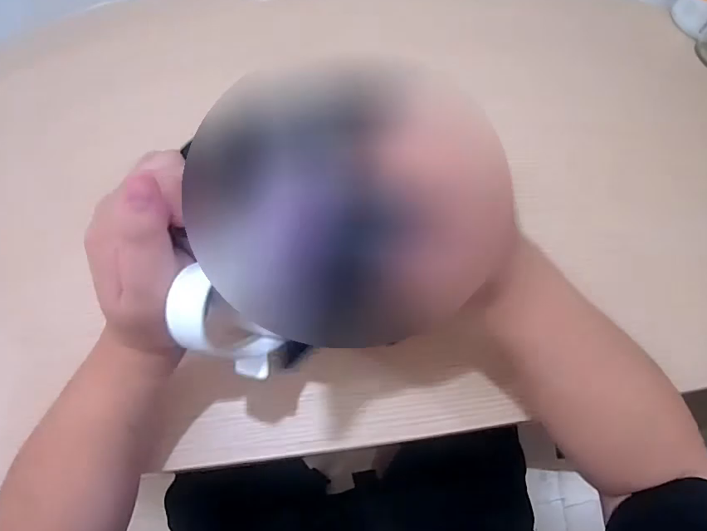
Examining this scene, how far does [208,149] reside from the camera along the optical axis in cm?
20.4

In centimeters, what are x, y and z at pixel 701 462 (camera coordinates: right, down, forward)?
(24.0, 12.2, 27.1)

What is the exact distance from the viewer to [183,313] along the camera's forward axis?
21.2 centimetres

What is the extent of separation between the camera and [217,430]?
320 mm

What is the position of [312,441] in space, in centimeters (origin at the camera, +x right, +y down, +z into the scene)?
(-2.8, 11.6, 32.4)

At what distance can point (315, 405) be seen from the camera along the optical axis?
1.095 feet

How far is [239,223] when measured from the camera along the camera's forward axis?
201 millimetres

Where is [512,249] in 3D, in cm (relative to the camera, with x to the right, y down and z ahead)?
(7.7, -0.9, 24.3)

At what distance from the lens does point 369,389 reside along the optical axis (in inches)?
13.46

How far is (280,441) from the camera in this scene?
32.3 cm

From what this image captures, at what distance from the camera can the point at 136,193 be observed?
0.20m

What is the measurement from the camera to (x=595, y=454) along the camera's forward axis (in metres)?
0.28
